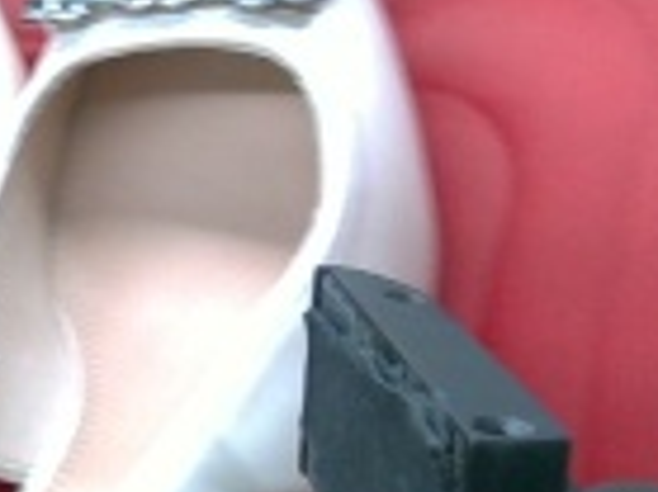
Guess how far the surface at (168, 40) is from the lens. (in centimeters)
Roughly 18.3 cm
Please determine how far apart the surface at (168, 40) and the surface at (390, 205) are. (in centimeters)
Roughly 5.0 cm
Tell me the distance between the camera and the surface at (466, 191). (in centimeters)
Roughly 20.4 cm
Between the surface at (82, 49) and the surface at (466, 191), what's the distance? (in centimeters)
Roughly 7.6 cm
